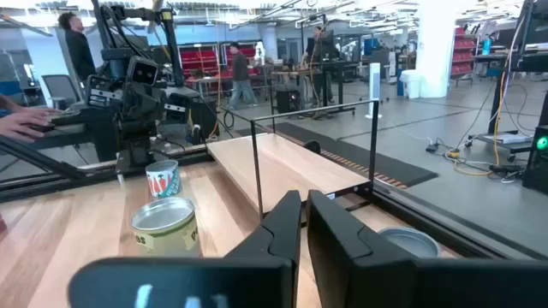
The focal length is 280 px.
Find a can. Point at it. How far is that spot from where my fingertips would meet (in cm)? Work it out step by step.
Where the fingertips would meet: at (304, 203), depth ≈ 10.9 cm
Can: at (163, 170), depth ≈ 53.6 cm
Forward = object depth − fingertip depth = 53.6 − 10.9 = 42.7 cm
Right of the fingertips ≈ -23.2 cm
Down from the fingertips ≈ 1.0 cm
Total distance = √(forward² + right² + down²) = √(42.7² + (-23.2)² + 1.0²) = 48.6 cm
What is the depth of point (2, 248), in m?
0.423
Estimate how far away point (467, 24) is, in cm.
480.2
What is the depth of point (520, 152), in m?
2.854
